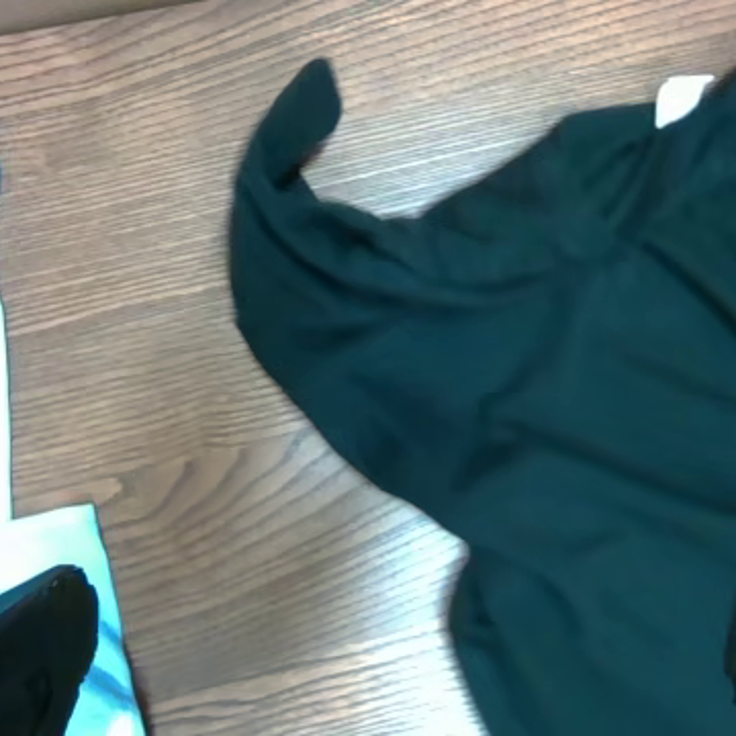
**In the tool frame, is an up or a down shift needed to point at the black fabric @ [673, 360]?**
Down.

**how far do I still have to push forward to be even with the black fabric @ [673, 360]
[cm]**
Around 28.2 cm.

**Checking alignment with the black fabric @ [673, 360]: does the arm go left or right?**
Right.

